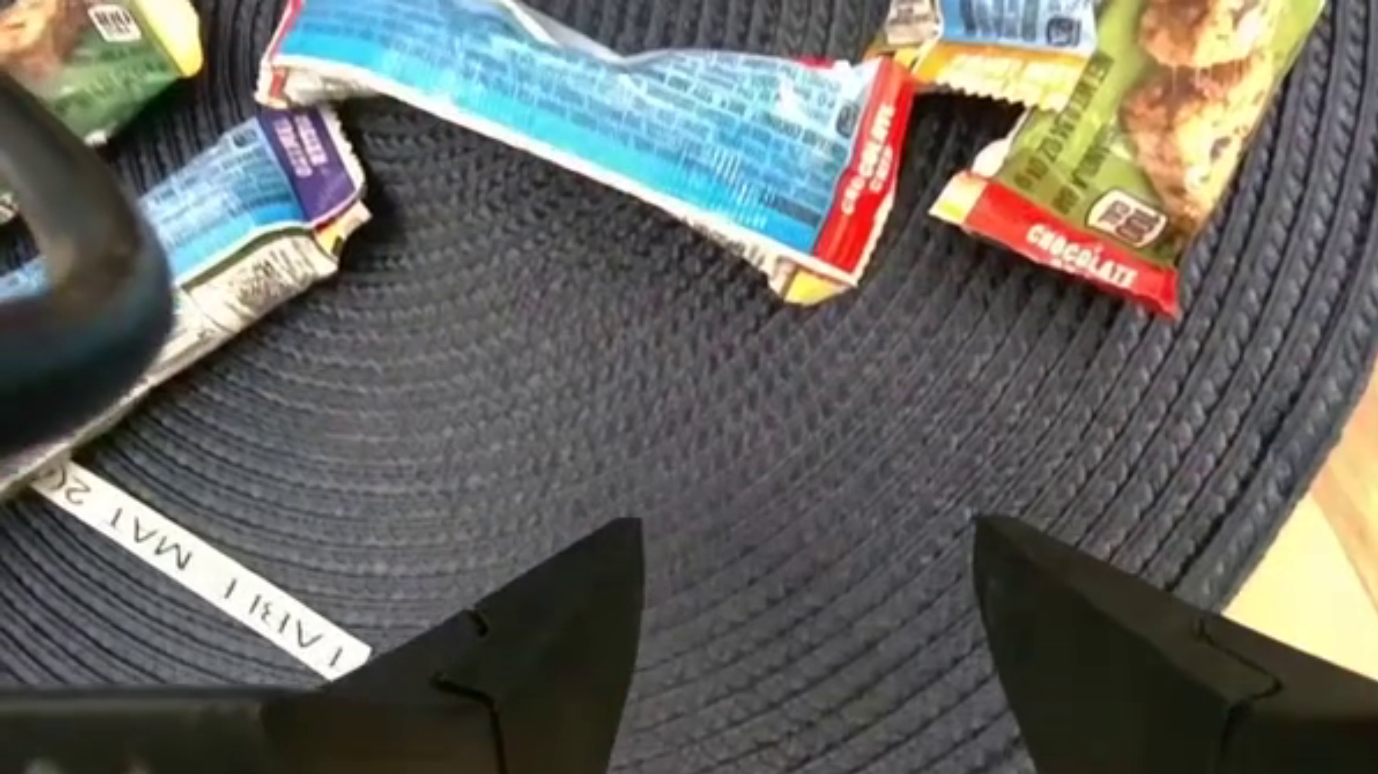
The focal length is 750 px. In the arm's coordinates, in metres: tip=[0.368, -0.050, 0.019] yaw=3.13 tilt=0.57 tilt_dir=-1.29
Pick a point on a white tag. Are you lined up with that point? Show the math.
White tag: pixel (89, 497)
Going straight down, the gripper lands at: (828, 557)
Error right in the picture: about -0.158 m
Error up in the picture: about 0.014 m
Picture right, in the arm's axes = (cos(yaw), sin(yaw)) = (cos(3.13), sin(3.13)) = (-1.000, 0.012)
Picture up, in the arm's axes = (-sin(yaw), cos(yaw)) = (-0.012, -1.000)
Move = error right * picture right + error up * picture up = -0.158 * (-1.000, 0.012) + 0.014 * (-0.012, -1.000) = (0.158, -0.016) m
New position = tip + move = (0.368, -0.050) + (0.158, -0.016) = (0.526, -0.066) m
Length of the move = sqrt(0.158^2 + (-0.016)^2) = 0.159 m
Lined up (within 0.02 m)? 0.159 >= 0.02, so no
